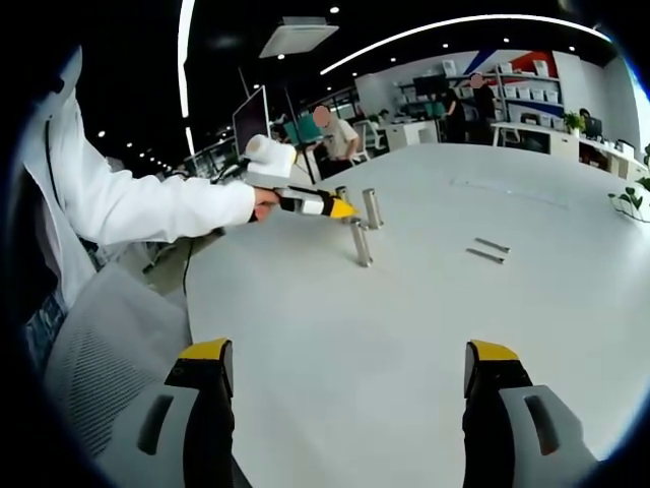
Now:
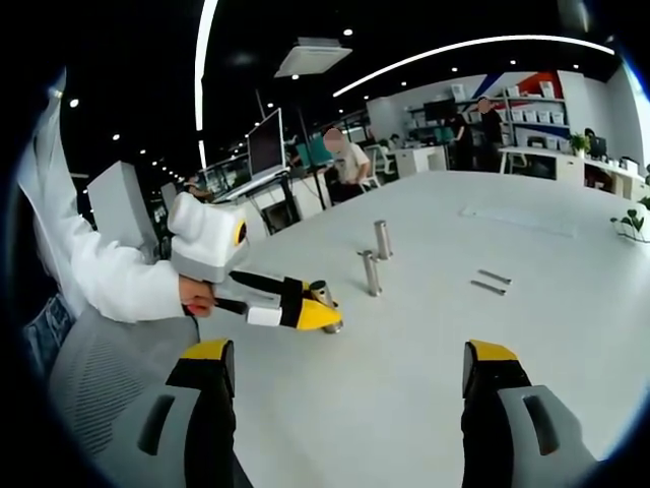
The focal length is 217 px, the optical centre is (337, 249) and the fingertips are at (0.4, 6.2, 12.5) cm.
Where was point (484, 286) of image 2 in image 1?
[481, 254]
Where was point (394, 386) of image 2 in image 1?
[390, 363]
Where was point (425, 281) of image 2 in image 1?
[417, 249]
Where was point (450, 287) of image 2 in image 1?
[445, 256]
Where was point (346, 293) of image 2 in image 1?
[336, 264]
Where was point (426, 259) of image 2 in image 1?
[418, 228]
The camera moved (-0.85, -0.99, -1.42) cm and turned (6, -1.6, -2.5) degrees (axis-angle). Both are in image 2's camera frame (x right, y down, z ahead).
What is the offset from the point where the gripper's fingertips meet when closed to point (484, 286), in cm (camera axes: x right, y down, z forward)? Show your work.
Match in image 1: (481, 254)
Lens distortion: too large to triangulate
Depth by eye ≈ 22.9 cm
Right of the camera ≈ 19.0 cm
Down from the camera ≈ 4.8 cm
Offset = (right, down, depth) - fingertips = (19.0, 4.8, 22.9) - (0.4, 6.2, 12.5) = (18.6, -1.4, 10.4) cm
Is that point where the fingertips would close? no
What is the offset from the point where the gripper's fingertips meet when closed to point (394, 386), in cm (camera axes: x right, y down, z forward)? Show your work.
Match in image 1: (390, 363)
Lens distortion: too large to triangulate
Depth by eye ≈ 15.7 cm
Right of the camera ≈ 5.0 cm
Down from the camera ≈ 12.0 cm
Offset = (right, down, depth) - fingertips = (5.0, 12.0, 15.7) - (0.4, 6.2, 12.5) = (4.6, 5.8, 3.2) cm
Is that point where the fingertips would close? no
